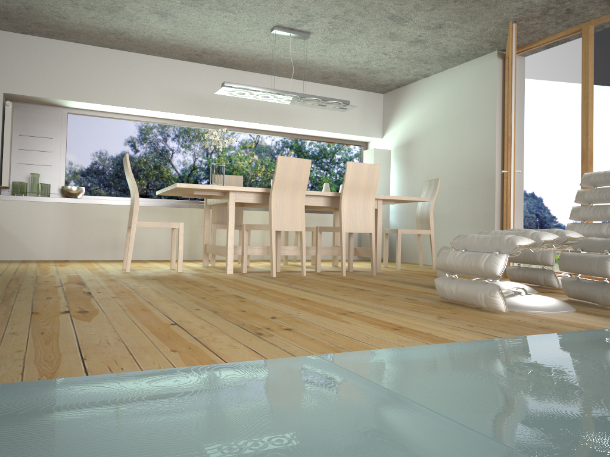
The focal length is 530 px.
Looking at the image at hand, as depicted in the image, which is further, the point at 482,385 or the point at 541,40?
the point at 541,40

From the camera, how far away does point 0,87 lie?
18.4 feet

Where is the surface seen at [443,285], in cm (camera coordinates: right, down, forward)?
(79, 41, 300)

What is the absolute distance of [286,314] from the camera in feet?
8.04

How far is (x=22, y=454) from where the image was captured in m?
0.89

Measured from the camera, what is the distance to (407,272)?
535 cm

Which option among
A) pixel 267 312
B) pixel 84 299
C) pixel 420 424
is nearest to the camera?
pixel 420 424

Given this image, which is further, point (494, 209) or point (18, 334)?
point (494, 209)

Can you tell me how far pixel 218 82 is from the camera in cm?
669

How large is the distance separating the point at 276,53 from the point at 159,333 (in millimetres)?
4791

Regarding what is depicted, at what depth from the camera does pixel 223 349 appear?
1704 mm

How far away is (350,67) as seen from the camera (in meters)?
6.59

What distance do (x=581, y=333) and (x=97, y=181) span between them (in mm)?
5693

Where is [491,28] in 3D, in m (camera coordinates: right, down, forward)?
(1.86, -1.83, 5.25)

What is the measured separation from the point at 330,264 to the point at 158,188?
241 cm

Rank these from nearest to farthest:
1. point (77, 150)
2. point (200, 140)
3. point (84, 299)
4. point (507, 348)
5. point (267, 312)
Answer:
point (507, 348) < point (267, 312) < point (84, 299) < point (77, 150) < point (200, 140)

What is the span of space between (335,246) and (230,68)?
106 inches

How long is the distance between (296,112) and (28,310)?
17.2 feet

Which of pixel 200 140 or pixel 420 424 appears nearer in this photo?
pixel 420 424

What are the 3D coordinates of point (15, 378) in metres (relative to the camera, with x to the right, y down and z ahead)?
(-0.73, 0.42, 1.32)

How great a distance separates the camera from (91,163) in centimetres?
640

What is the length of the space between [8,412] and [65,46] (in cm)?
572

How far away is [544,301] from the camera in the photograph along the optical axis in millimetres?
2805
